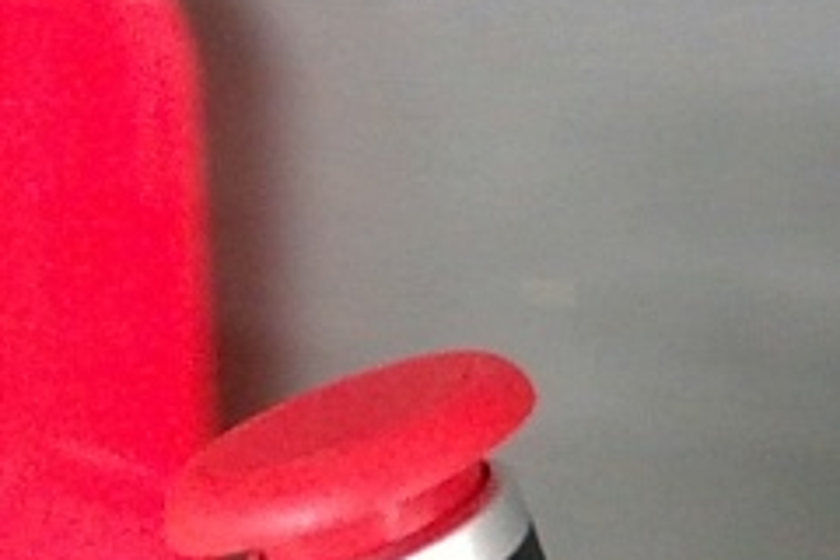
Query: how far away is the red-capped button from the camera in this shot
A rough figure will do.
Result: 13 centimetres.
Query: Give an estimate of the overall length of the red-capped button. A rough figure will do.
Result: 4 centimetres.
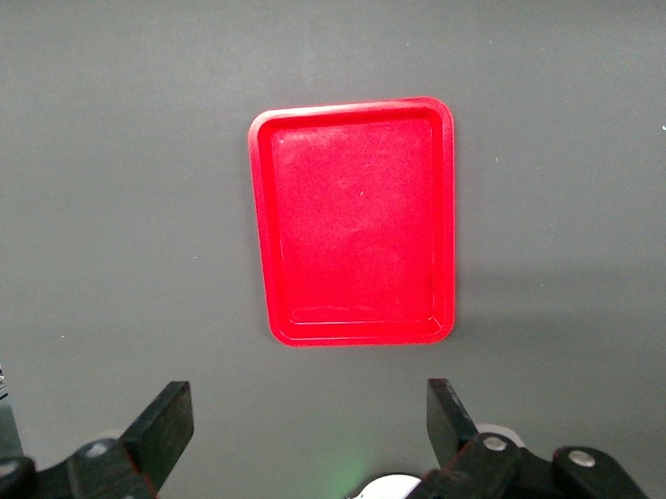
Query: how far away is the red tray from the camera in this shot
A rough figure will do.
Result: 57 centimetres.
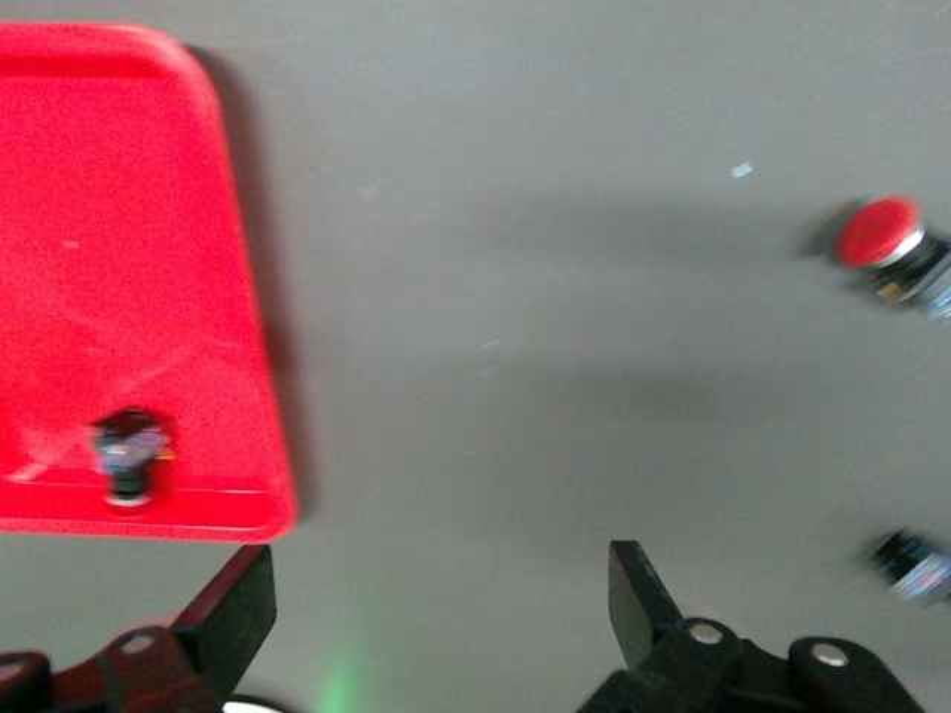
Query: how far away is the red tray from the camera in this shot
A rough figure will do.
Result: 36 centimetres.
